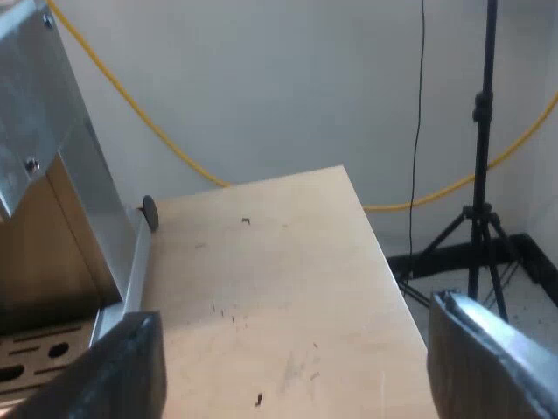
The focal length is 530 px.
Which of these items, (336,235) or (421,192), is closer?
(336,235)

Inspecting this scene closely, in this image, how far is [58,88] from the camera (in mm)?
496

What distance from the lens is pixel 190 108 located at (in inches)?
48.63

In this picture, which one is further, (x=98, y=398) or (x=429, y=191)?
(x=429, y=191)

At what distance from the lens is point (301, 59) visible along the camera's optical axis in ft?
3.974

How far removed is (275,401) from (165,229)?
34.0 cm

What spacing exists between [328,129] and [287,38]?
0.808ft

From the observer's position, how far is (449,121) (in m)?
1.345

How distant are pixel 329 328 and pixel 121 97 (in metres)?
0.849

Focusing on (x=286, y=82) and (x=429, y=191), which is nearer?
(x=286, y=82)

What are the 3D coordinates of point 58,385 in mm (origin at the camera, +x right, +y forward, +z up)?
(-33, 80, -26)

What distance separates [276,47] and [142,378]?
1.158m

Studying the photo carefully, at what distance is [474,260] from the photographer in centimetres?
132.5

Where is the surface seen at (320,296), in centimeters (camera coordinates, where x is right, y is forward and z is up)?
(4.6, 58.3, -9.6)

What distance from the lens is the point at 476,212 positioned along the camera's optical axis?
1.214 meters

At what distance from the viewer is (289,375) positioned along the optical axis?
1.639 ft

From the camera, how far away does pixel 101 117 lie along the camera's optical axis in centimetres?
121.2
